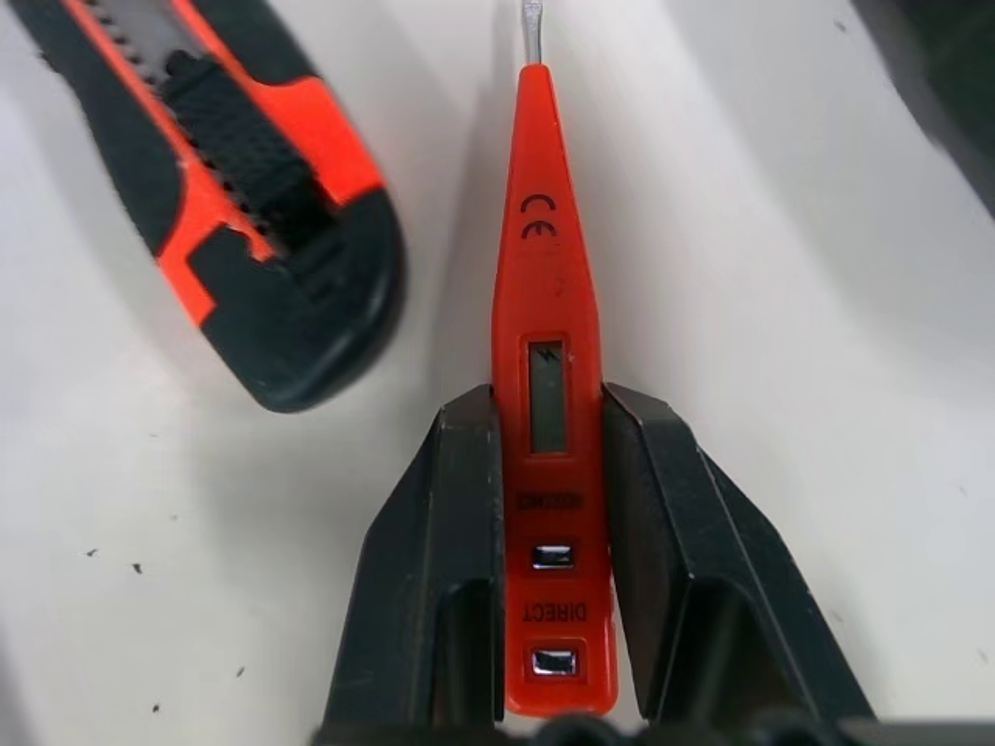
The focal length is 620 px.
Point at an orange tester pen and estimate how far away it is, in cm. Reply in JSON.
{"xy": [548, 453], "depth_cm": 8.8}
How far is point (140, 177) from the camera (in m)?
0.099
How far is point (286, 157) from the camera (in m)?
0.098
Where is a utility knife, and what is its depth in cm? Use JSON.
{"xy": [233, 201], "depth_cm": 9.7}
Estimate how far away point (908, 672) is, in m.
0.098
